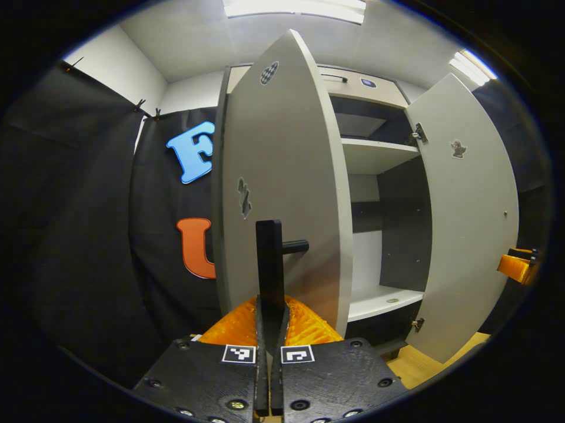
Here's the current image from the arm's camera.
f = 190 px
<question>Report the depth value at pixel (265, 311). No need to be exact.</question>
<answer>0.11 meters</answer>
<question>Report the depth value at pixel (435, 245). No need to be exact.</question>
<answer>0.29 meters</answer>
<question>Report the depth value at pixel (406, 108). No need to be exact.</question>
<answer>0.34 meters</answer>
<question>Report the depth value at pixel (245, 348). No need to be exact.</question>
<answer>0.06 meters</answer>
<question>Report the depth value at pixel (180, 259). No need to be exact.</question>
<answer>0.59 meters</answer>
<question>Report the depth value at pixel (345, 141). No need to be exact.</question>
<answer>0.32 meters</answer>
